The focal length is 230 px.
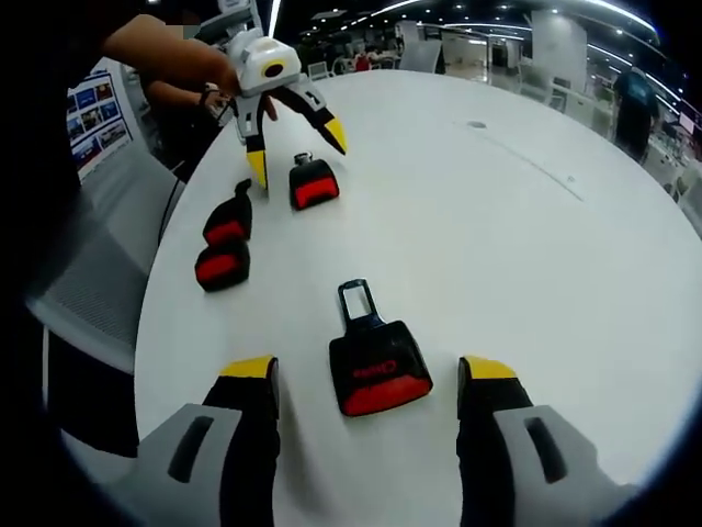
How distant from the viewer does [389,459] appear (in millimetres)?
93

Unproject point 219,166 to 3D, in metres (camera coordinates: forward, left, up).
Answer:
(0.435, 0.314, 0.217)

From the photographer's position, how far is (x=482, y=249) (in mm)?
174

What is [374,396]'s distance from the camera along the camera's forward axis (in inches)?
3.89

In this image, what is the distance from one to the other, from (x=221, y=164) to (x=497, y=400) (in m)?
0.601

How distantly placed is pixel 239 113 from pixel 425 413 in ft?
1.104

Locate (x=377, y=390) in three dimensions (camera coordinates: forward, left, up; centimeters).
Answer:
(10.0, -1.0, -6.2)

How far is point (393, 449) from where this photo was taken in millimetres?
97

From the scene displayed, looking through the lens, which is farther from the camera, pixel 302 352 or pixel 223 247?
pixel 223 247

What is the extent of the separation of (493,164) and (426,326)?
9.94 inches

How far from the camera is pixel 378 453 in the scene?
3.78 inches

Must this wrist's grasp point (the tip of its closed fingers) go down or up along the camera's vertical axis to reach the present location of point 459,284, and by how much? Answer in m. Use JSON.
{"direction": "up", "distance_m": 0.044}

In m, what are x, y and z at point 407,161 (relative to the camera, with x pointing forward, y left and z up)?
(0.281, -0.067, 0.130)

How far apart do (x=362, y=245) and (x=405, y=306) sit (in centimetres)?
6.8

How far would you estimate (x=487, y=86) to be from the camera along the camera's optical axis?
754mm

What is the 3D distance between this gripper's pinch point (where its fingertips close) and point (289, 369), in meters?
0.052

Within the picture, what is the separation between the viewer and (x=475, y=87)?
0.703 meters

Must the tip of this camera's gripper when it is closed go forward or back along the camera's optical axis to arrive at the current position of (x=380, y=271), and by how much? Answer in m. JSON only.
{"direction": "forward", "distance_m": 0.052}

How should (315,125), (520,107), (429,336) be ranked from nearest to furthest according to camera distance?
(429,336), (315,125), (520,107)

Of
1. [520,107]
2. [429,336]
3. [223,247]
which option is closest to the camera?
[429,336]

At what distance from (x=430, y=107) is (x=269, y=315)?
57.7 centimetres

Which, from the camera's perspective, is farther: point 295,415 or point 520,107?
point 520,107

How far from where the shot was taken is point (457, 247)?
180 millimetres

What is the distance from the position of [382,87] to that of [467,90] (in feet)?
1.116

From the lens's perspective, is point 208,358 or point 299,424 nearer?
point 299,424

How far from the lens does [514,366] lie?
0.111 metres

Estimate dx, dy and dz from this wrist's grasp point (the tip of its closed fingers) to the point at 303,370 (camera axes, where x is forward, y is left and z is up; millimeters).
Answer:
(11, 39, -9)
